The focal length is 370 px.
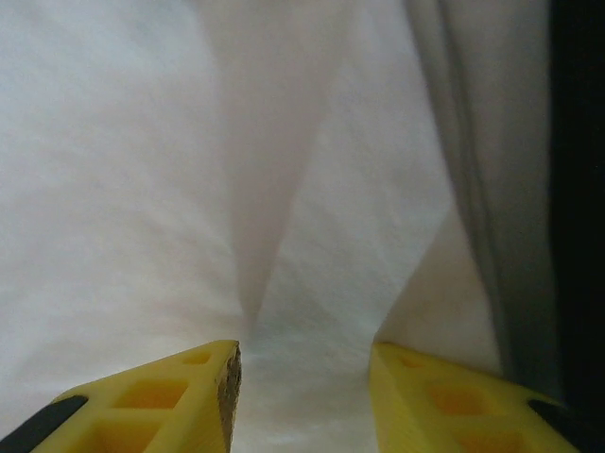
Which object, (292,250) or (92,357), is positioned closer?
(292,250)

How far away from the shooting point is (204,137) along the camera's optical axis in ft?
0.279

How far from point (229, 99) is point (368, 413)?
0.087 m

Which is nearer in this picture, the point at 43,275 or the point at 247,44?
the point at 247,44

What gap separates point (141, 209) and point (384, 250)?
6.2 centimetres

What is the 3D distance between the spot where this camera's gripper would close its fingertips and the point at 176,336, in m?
0.039

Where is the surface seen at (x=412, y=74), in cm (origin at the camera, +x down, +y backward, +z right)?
(-2.9, -7.1, 2.1)

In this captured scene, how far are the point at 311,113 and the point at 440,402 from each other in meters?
0.064

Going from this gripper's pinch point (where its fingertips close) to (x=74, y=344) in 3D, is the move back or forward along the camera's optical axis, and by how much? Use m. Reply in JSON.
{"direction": "forward", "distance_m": 0.024}

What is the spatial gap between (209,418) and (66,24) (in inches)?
3.59

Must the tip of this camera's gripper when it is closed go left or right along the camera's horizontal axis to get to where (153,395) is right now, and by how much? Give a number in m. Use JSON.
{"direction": "left", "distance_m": 0.030}

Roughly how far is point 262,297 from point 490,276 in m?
0.053

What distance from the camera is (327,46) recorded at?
0.073 m

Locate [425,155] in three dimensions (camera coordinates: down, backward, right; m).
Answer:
(-0.014, -0.075, 0.025)

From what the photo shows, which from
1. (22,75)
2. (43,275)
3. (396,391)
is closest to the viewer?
(396,391)

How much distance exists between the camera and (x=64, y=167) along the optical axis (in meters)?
0.097

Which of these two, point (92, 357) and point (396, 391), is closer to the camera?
point (396, 391)

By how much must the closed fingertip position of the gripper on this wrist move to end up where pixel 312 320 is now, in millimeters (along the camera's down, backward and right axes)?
(-10, 0, 2)

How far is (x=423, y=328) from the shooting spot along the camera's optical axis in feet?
0.284

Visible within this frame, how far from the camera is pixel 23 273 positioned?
113mm

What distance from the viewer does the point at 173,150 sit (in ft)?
0.288

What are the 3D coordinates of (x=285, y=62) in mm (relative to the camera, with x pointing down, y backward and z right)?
(-33, -76, -3)

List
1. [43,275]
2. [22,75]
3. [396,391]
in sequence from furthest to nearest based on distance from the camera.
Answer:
[43,275], [22,75], [396,391]

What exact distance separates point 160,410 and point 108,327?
0.202ft

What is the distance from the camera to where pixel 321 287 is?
0.090m

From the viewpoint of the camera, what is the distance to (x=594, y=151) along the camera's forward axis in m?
0.066

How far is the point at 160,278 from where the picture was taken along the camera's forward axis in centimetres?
10.1
